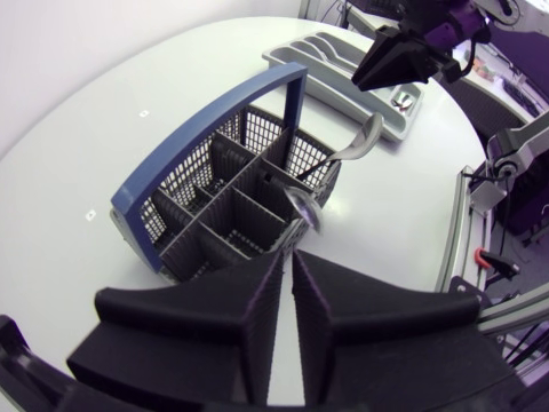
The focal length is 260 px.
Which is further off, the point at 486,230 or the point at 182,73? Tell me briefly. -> The point at 182,73 is the more distant one.
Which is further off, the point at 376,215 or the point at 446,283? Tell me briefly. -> The point at 376,215 is the more distant one.
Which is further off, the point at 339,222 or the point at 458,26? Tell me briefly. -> The point at 339,222 is the more distant one.
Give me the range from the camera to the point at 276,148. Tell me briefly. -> Approximately 29.7 cm.
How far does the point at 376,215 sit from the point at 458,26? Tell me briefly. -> It comes to 30.5 cm.
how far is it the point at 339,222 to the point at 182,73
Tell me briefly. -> Looks like 48.9 cm.
